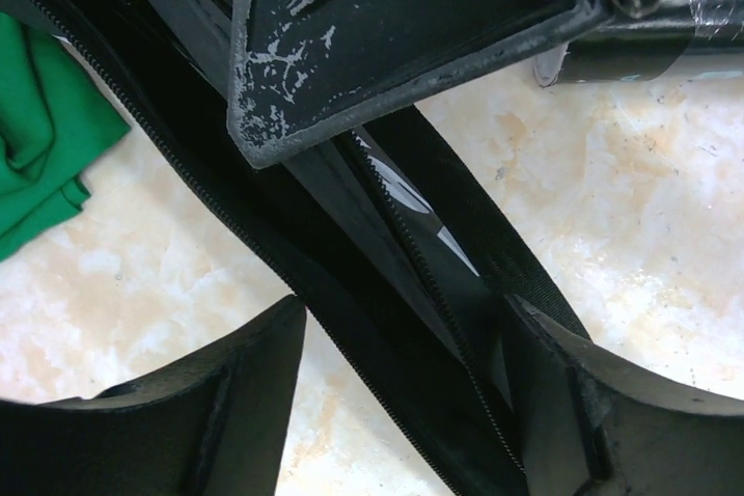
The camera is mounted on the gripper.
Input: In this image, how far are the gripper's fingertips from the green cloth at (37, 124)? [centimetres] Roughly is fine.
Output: 24 cm
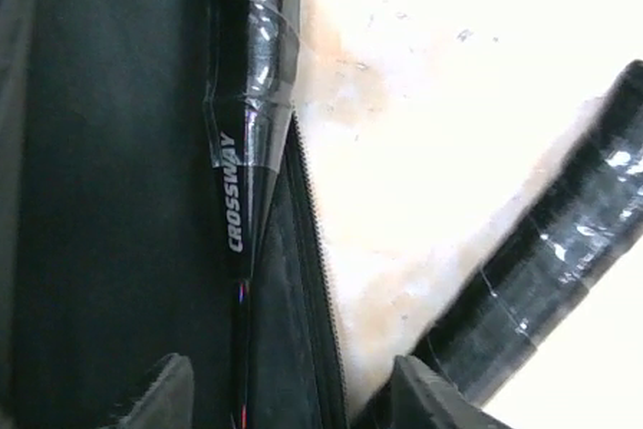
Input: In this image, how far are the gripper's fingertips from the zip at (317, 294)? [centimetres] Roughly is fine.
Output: 5 cm
